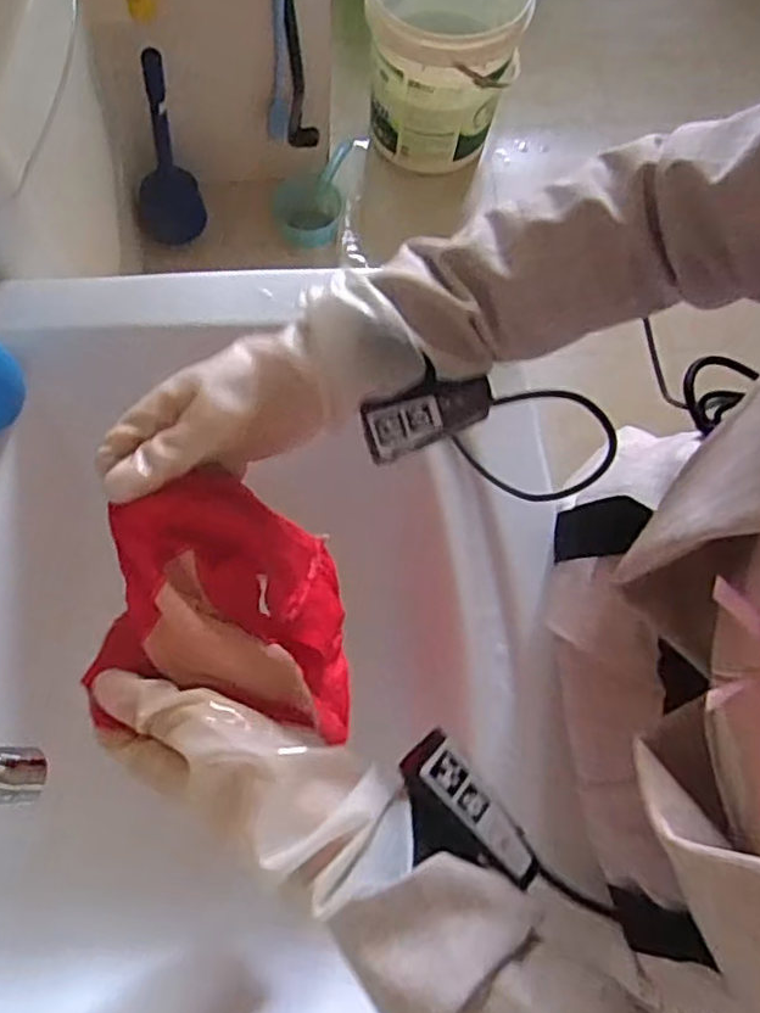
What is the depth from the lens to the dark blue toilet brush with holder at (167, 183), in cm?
145.0
